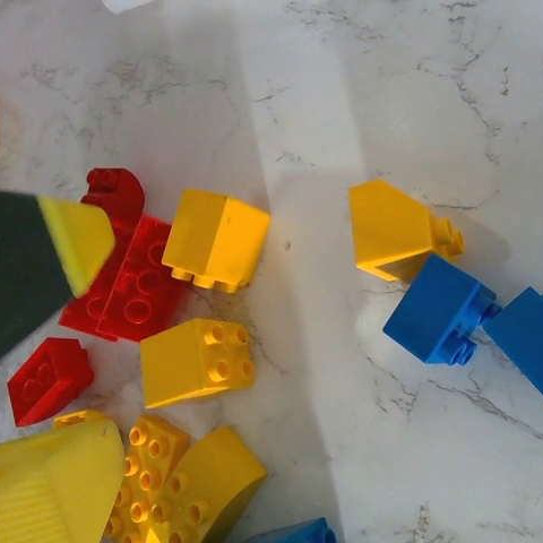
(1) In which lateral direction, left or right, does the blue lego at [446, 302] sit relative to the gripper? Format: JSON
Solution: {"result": "right"}
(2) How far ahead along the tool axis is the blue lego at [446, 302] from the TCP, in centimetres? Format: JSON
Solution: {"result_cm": 5.7}
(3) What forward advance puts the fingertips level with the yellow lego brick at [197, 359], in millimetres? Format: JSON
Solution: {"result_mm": 88}
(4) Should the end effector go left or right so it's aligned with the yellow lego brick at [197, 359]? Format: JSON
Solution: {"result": "left"}
